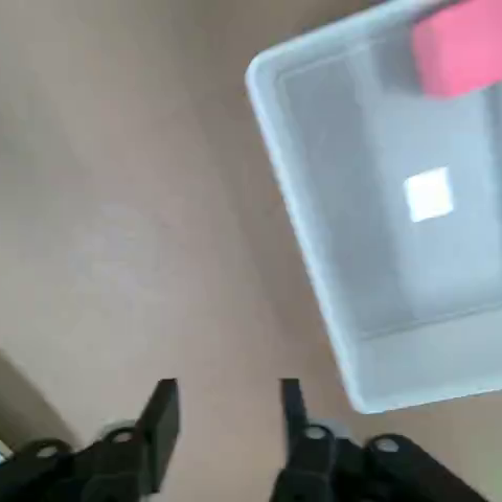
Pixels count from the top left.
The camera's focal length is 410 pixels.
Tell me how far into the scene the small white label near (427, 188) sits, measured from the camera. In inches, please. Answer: 15.4 in from the camera.
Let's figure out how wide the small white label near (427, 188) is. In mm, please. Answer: 42 mm, roughly.
